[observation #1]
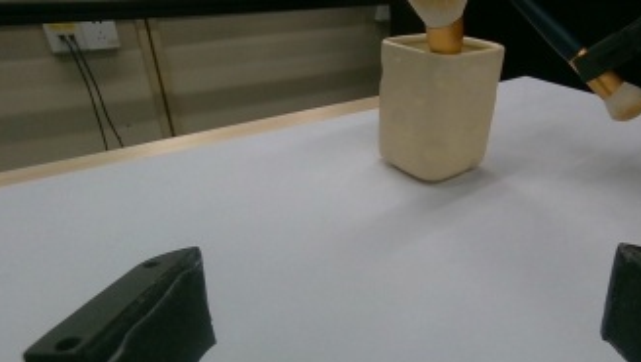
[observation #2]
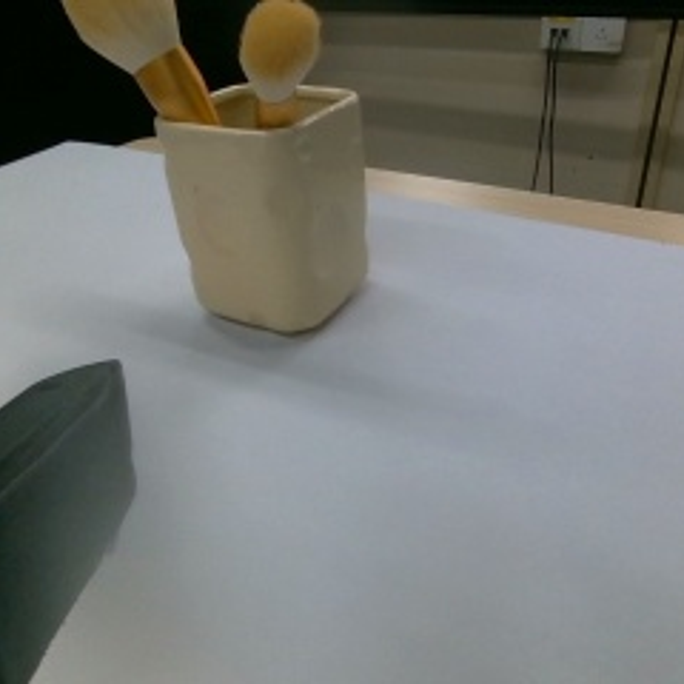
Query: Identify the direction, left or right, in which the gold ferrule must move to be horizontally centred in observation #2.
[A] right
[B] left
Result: [A]
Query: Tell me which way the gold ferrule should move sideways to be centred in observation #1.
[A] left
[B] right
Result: [A]
